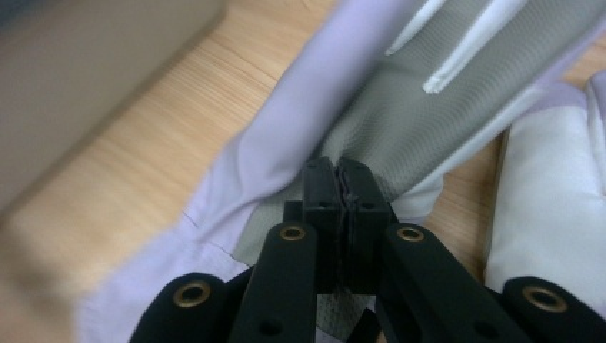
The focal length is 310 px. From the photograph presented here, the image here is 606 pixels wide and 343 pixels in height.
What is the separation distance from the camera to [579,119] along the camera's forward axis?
0.430 ft

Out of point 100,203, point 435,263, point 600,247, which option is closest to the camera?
point 435,263

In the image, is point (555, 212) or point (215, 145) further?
point (215, 145)

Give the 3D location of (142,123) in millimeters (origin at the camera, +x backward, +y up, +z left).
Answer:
(-201, 31, 104)

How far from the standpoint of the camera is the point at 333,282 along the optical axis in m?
0.082

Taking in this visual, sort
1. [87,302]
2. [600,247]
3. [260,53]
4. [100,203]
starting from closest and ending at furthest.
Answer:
[600,247] → [87,302] → [100,203] → [260,53]

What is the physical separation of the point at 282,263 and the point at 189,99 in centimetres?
17.4

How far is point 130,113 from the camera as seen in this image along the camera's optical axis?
0.678 ft

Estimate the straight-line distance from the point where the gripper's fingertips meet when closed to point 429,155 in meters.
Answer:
0.040

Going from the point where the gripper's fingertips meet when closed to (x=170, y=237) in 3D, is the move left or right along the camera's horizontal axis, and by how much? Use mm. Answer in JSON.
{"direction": "left", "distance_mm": 78}

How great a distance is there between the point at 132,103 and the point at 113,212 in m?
0.078

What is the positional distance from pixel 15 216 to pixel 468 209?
252 mm

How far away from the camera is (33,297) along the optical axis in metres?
0.159

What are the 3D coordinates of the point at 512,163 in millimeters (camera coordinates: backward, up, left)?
(-122, 3, -83)

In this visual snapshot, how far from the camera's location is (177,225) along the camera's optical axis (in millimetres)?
166

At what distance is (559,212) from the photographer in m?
0.114

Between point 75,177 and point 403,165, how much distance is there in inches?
7.55

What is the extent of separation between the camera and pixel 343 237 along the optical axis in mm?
82

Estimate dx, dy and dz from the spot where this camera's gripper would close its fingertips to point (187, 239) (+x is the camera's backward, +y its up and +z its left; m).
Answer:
(-0.048, -0.029, 0.068)

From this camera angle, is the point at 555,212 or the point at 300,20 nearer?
the point at 555,212

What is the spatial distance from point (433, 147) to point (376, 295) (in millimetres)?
59

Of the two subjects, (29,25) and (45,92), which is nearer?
(29,25)

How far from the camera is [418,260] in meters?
0.062

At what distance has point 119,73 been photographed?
0.191 metres

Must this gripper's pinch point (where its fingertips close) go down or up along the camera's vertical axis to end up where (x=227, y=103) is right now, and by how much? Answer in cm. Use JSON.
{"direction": "up", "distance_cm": 5.0}

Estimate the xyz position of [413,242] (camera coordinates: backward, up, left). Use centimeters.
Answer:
(-6.9, -1.6, -2.5)

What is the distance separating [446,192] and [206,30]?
199 mm
